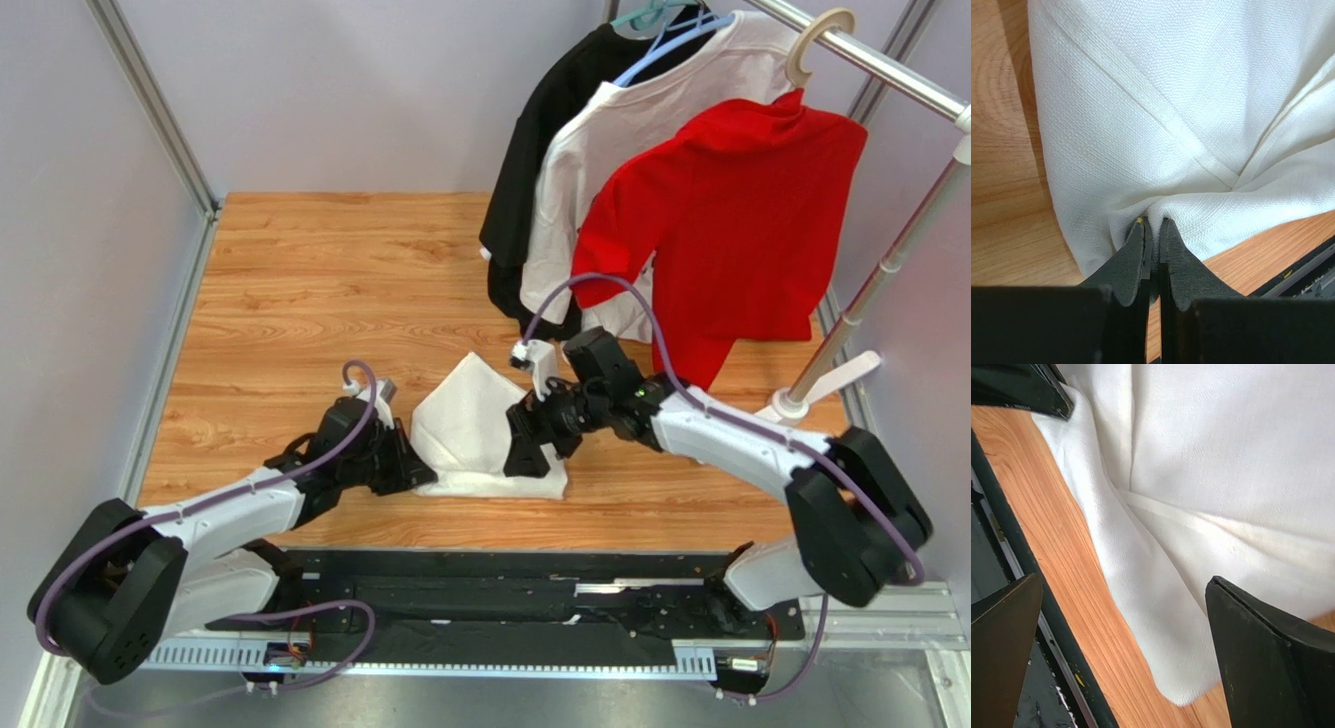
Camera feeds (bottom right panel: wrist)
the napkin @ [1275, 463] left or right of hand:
right
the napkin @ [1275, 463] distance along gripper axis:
6.9 cm
